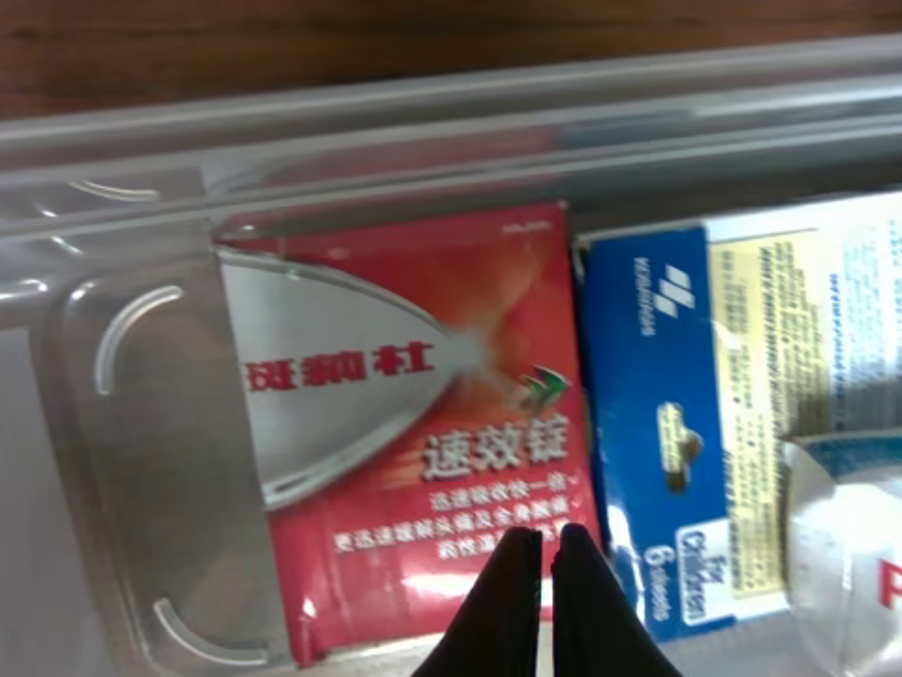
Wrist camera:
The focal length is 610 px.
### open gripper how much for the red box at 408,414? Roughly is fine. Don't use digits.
Sixty-three millimetres

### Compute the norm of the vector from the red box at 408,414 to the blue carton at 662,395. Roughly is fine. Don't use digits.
Fifty-four millimetres

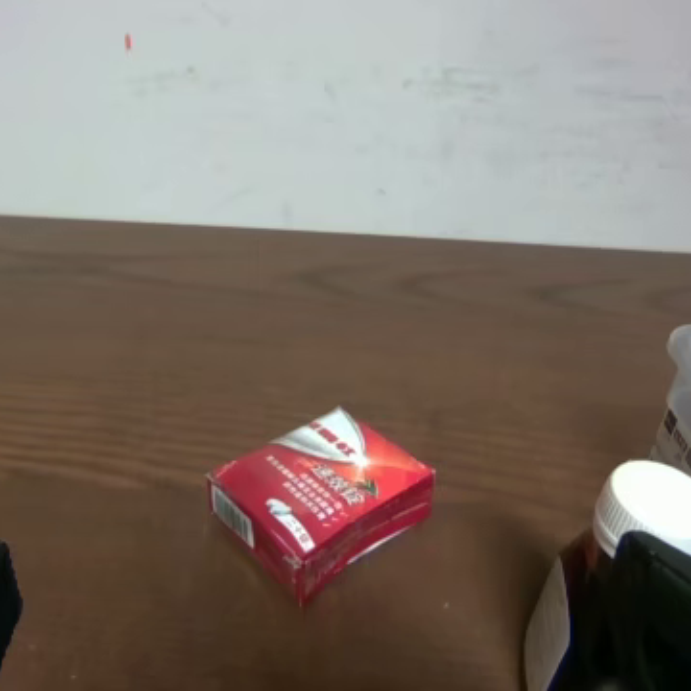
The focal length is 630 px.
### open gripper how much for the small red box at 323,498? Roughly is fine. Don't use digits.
Eighty-four millimetres

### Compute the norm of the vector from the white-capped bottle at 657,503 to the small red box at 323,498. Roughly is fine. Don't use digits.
One hundred thirty-seven millimetres

